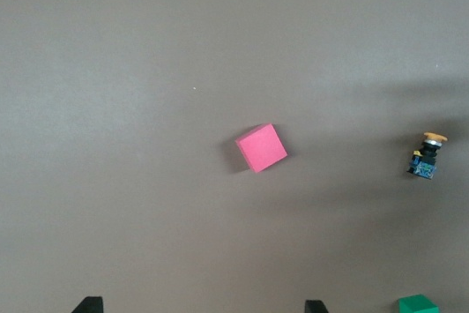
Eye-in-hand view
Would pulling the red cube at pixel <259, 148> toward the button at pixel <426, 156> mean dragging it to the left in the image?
No
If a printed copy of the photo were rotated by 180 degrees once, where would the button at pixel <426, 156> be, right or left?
Left
